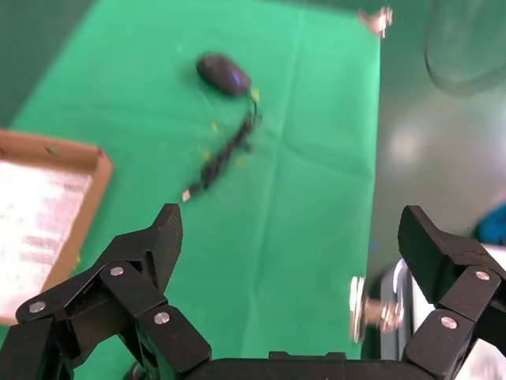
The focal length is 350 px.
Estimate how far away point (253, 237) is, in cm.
48.2
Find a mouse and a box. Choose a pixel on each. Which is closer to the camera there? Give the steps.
Mouse: at (224, 74), depth ≈ 58.1 cm
Box: at (98, 170), depth ≈ 47.2 cm
Depths: 47.2 < 58.1
Closer to the camera: box
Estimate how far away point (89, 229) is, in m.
0.467
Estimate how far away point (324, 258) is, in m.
0.476
